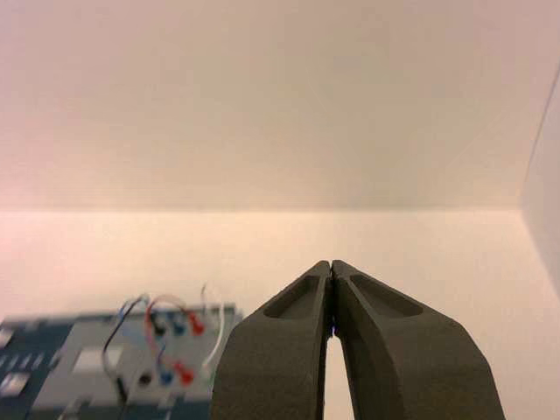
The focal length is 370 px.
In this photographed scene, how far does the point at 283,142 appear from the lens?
0.549m

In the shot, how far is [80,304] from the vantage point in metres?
0.515

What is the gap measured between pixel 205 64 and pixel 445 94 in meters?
0.323

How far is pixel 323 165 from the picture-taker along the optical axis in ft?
1.850

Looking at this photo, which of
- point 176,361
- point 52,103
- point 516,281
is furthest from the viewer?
point 52,103

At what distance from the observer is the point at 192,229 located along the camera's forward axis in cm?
60.9

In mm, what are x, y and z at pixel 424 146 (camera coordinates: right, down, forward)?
(212, -93, 529)

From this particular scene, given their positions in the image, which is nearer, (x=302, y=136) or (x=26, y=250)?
(x=302, y=136)

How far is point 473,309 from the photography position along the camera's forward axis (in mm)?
438

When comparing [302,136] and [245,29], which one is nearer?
[245,29]

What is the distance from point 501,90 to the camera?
0.471 m

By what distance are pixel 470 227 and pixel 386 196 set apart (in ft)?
0.442

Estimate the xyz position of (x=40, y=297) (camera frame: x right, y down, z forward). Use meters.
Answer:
(-0.329, 0.122, 0.535)

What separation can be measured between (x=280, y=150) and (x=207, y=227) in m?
0.172

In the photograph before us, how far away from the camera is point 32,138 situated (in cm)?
61.0

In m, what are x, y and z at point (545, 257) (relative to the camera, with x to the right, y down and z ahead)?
(0.367, 0.066, 0.484)

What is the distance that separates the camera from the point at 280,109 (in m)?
0.520

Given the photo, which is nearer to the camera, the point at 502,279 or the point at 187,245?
the point at 502,279

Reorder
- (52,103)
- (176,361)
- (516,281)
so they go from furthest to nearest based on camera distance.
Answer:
(52,103), (516,281), (176,361)

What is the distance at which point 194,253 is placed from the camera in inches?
22.29

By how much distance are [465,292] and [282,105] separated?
0.348m

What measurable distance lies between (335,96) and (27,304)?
50.7 centimetres

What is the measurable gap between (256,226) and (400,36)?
337mm
